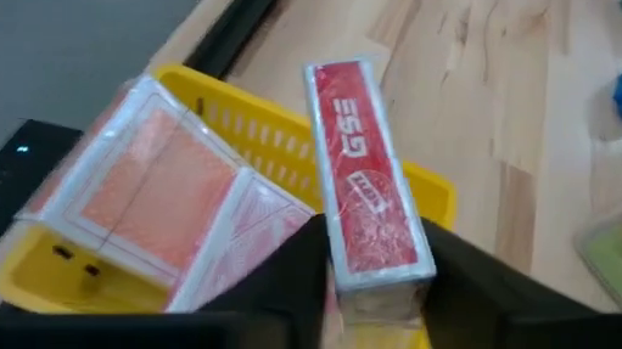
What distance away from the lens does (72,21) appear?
1282mm

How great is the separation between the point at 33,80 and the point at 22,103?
81 mm

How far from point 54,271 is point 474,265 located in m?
0.157

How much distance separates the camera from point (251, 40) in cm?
27.7

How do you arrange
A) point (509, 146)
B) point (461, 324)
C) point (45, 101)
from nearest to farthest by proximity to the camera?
point (461, 324) → point (509, 146) → point (45, 101)

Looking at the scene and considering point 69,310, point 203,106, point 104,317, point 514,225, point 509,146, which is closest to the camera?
point 104,317

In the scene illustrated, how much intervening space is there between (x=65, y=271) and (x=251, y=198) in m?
0.083

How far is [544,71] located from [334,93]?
12.09 inches

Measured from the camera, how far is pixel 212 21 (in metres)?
0.260

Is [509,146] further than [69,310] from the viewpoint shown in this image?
Yes

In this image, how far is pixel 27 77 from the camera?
117.1cm

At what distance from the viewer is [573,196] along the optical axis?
273 millimetres

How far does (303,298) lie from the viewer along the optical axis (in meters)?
0.064

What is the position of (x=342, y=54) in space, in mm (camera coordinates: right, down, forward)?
(24, -89, 288)

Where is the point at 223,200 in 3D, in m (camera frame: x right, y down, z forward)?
(-0.032, 0.009, 0.150)

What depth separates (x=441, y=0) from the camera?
340mm

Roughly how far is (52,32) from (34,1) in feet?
0.461

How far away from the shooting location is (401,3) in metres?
0.327

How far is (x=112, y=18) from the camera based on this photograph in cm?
131.3

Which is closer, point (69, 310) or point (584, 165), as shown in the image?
point (69, 310)

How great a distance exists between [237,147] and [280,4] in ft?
0.490

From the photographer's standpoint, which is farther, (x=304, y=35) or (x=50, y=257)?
(x=304, y=35)

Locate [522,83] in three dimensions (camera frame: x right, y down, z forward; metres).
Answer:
(0.176, -0.076, 0.314)
